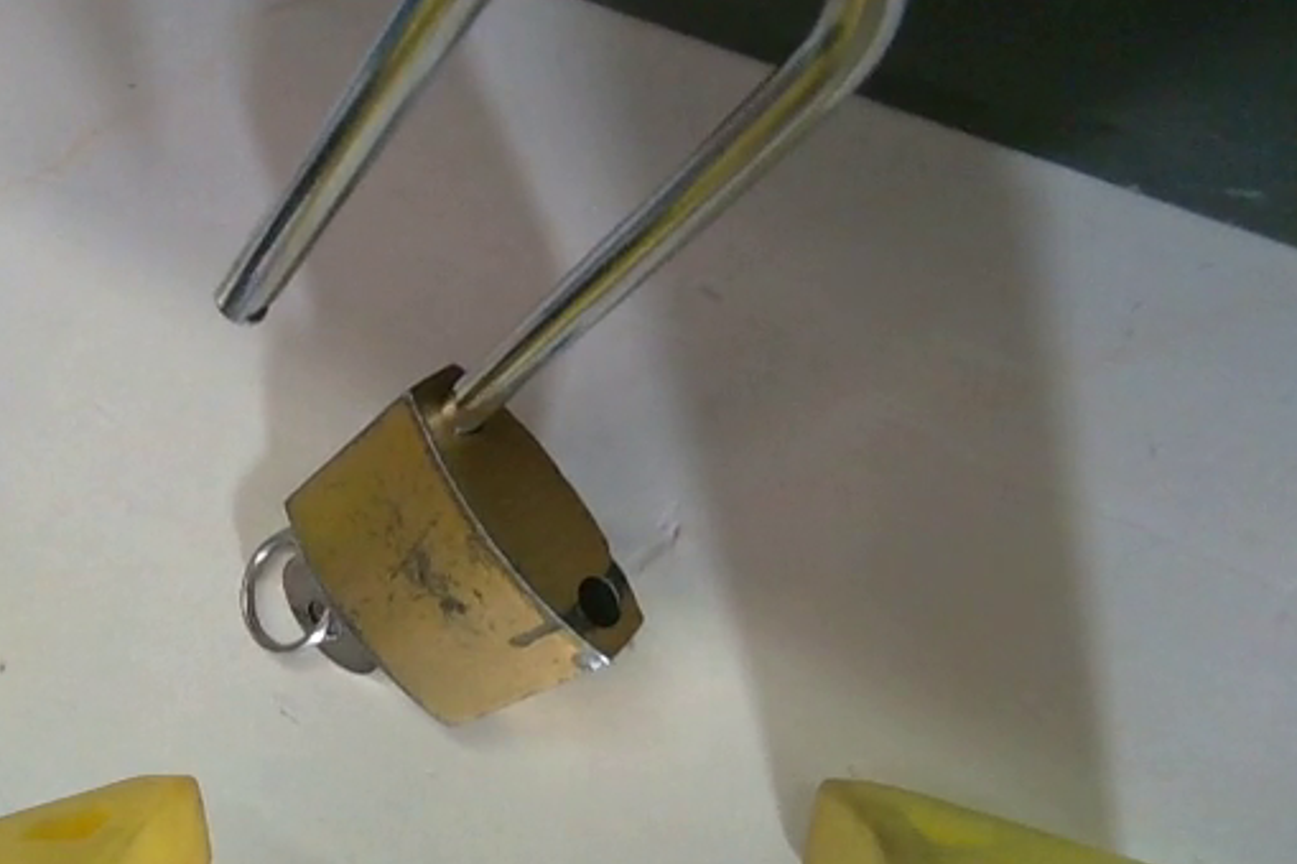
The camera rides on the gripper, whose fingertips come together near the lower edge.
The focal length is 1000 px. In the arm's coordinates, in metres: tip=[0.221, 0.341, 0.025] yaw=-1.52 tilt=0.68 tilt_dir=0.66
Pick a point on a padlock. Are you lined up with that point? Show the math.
Padlock: at (454, 587)
Where the gripper would land if lowered vertically: (565, 798)
Gap right in the picture ≈ -0.002 m
Gap up in the picture ≈ 0.022 m
Picture right, in the arm's axes = (cos(yaw), sin(yaw)) = (cos(-1.52), sin(-1.52)) = (0.051, -0.999)
Picture up, in the arm's axes = (-sin(yaw), cos(yaw)) = (0.999, 0.051)
Move = gap right * picture right + gap up * picture up = -0.002 * (0.051, -0.999) + 0.022 * (0.999, 0.051) = (0.022, 0.003) m
Goal = tip + move = (0.221, 0.341) + (0.022, 0.003) = (0.243, 0.344) m
Distance to move = sqrt(0.022^2 + 0.003^2) = 0.022 m
Lined up (within 0.02 m)? 0.022 >= 0.02, so no
